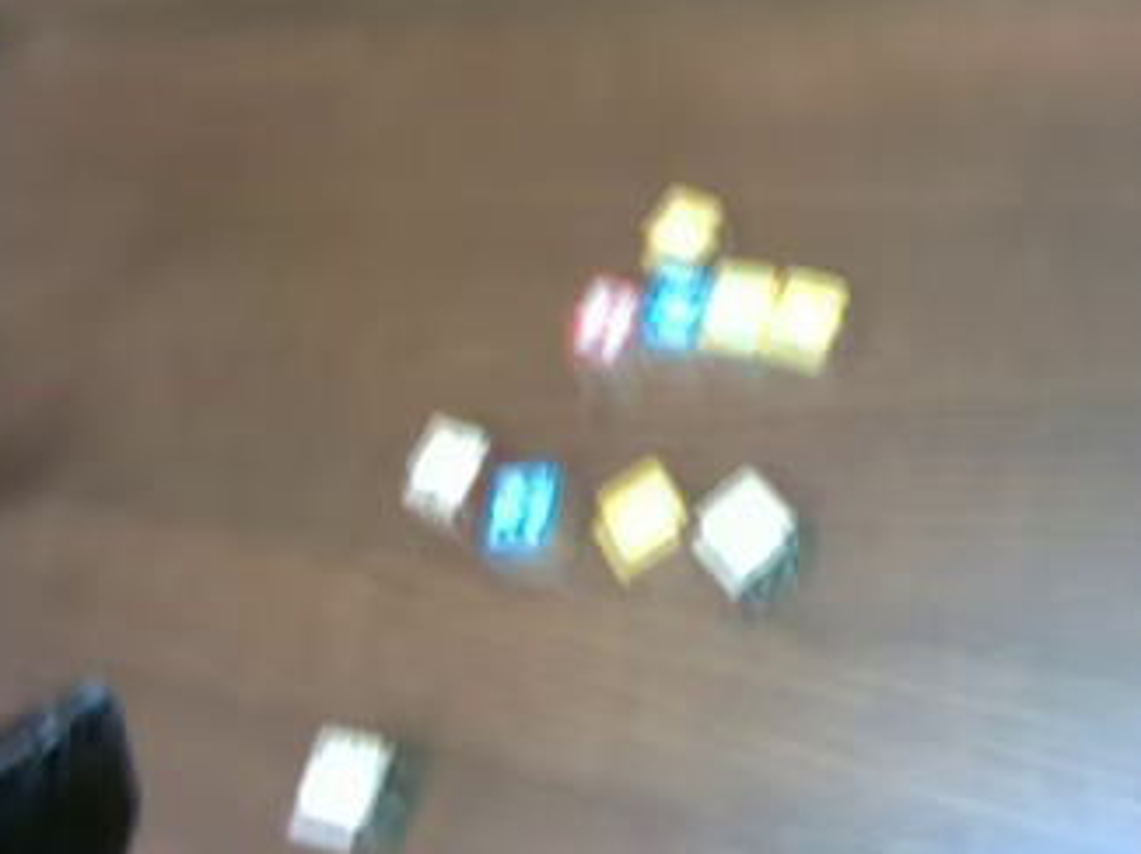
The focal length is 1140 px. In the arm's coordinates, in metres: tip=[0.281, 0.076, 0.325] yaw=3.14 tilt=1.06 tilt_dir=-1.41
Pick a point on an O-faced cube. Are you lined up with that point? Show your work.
O-faced cube: at (642, 509)
Going straight down, the gripper lands: below the picture
Offset right in the picture ≈ -0.108 m
Offset up in the picture ≈ 0.181 m
Picture right, in the arm's axes = (cos(yaw), sin(yaw)) = (cos(3.14), sin(3.14)) = (-1.000, 0.002)
Picture up, in the arm's axes = (-sin(yaw), cos(yaw)) = (-0.002, -1.000)
Move = offset right × picture right + offset up × picture up = -0.108 × (-1.000, 0.002) + 0.181 × (-0.002, -1.000) = (0.108, -0.181) m
New position = tip + move = (0.281, 0.076) + (0.108, -0.181) = (0.389, -0.105) m
Distance to move = √(0.108² + (-0.181)²) = 0.211 m
Lined up (within 0.02 m)? 0.211 ≥ 0.02, so no
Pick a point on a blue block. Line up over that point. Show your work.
Blue block: at (526, 481)
Going straight down, the gripper lands: below the picture
Offset right in the picture ≈ -0.161 m
Offset up in the picture ≈ 0.202 m
Picture right, in the arm's axes = (cos(yaw), sin(yaw)) = (cos(3.14), sin(3.14)) = (-1.000, 0.002)
Picture up, in the arm's axes = (-sin(yaw), cos(yaw)) = (-0.002, -1.000)
Move = offset right × picture right + offset up × picture up = -0.161 × (-1.000, 0.002) + 0.202 × (-0.002, -1.000) = (0.161, -0.202) m
New position = tip + move = (0.281, 0.076) + (0.161, -0.202) = (0.442, -0.126) m
Distance to move = √(0.161² + (-0.202)²) = 0.258 m
Lined up before moving (within 0.02 m)? 0.258 ≥ 0.02, so no
